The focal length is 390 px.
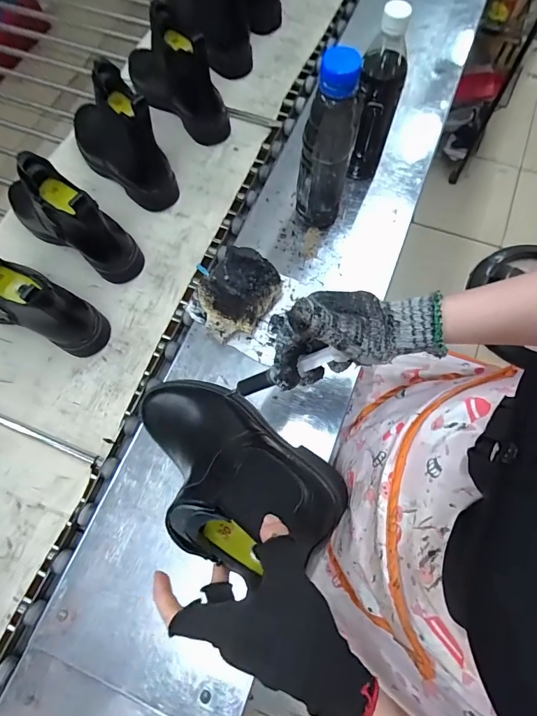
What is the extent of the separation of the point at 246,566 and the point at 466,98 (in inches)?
61.75

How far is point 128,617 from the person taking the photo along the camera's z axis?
0.415m

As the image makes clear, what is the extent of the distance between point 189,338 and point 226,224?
0.715 ft

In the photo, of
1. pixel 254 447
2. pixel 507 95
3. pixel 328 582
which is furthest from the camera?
pixel 507 95

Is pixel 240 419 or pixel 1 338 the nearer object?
pixel 240 419

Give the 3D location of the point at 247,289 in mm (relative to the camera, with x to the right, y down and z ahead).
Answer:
(-24, -81, 466)

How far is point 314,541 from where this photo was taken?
314mm

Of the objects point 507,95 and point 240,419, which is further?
point 507,95

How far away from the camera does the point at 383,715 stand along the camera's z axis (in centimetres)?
23.8

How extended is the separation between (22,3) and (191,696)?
49.75 inches

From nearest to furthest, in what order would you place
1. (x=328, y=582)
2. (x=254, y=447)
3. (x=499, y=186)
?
(x=254, y=447), (x=328, y=582), (x=499, y=186)

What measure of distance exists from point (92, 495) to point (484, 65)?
1537 mm

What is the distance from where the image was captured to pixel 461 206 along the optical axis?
1573mm

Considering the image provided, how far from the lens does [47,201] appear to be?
1.593 ft

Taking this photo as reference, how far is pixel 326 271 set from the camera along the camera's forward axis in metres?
0.554

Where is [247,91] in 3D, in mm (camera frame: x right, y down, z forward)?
(-38, -490, 723)

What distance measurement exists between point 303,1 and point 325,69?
2.059 feet

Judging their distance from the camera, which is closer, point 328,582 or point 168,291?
point 328,582

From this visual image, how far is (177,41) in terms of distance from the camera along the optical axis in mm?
572

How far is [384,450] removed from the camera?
372 mm

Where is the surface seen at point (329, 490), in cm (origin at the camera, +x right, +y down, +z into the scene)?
(5.8, 12.6, 37.4)

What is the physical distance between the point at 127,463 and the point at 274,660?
282 millimetres

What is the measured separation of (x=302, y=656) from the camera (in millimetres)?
260
